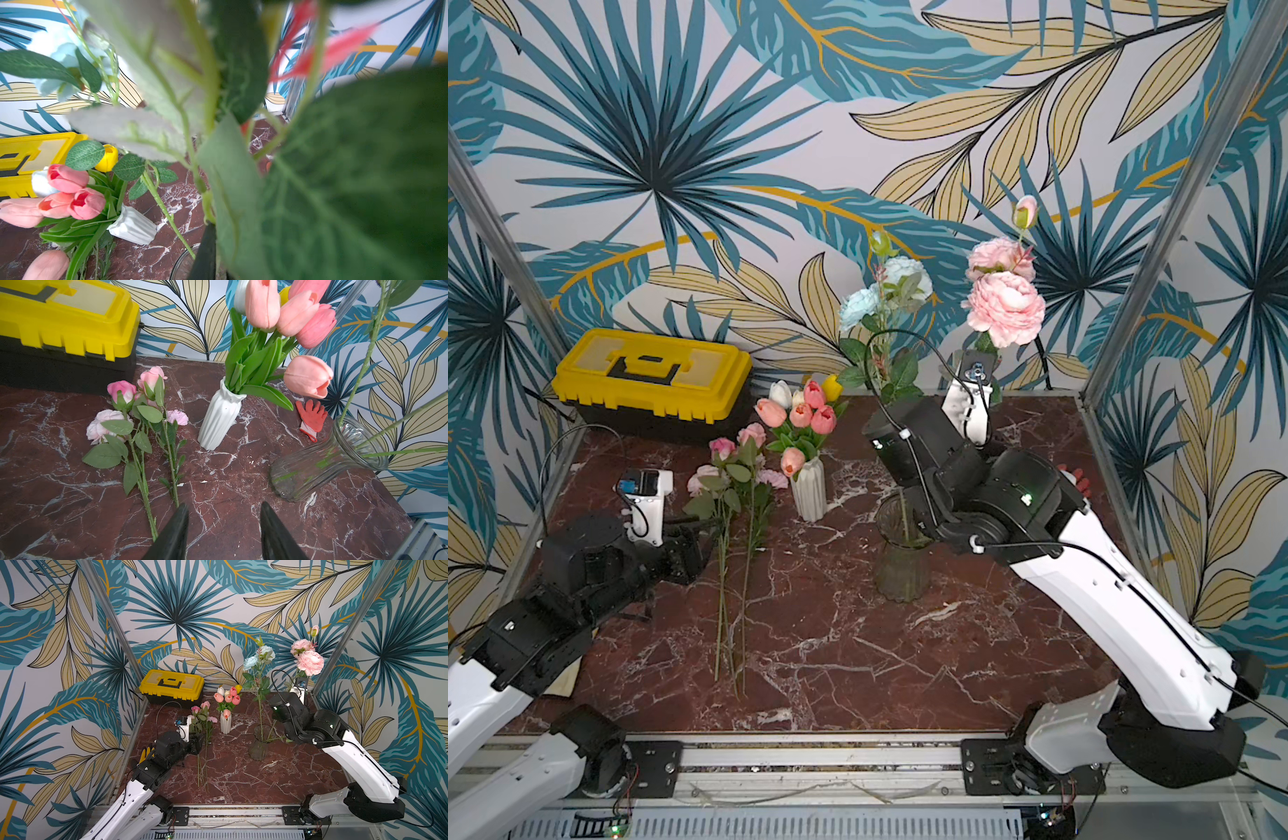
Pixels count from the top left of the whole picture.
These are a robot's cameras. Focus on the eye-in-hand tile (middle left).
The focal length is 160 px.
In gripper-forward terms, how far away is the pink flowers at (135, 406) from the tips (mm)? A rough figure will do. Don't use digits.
two hundred thirty millimetres
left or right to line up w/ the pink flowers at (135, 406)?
left
